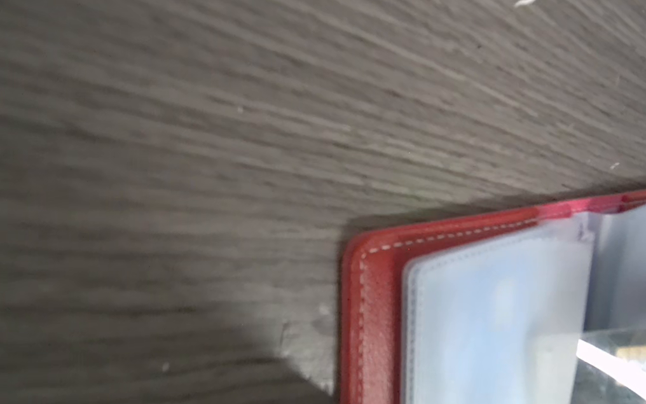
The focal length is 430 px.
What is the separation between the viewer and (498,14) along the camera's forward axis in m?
0.092

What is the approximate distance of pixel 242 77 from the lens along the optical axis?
6.7 centimetres

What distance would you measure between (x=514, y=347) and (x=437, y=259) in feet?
0.122

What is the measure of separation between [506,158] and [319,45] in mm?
55

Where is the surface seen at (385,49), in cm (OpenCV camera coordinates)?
(1.2, -2.6, 7.9)

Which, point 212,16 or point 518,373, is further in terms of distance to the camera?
point 518,373

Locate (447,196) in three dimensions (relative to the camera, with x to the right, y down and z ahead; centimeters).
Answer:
(2.8, -0.1, 9.3)

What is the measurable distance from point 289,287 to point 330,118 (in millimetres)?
29

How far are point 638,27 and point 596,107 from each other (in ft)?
0.087

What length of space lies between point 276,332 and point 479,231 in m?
0.051

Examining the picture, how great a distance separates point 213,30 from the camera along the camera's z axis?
0.064 meters

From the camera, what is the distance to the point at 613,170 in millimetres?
128

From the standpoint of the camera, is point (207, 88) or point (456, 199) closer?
point (207, 88)

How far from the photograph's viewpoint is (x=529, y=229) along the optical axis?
0.345 ft

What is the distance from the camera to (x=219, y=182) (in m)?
0.067

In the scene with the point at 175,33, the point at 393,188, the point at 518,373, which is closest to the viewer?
the point at 175,33

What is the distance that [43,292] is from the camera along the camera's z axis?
0.057 m

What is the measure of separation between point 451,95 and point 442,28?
0.012 m

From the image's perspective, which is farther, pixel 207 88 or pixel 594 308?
pixel 594 308

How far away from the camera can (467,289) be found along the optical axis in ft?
0.310

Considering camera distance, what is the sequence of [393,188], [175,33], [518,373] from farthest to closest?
[518,373]
[393,188]
[175,33]

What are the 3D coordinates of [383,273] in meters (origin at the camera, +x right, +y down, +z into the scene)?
(0.012, 0.014, 0.085)

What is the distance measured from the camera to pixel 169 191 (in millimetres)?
64
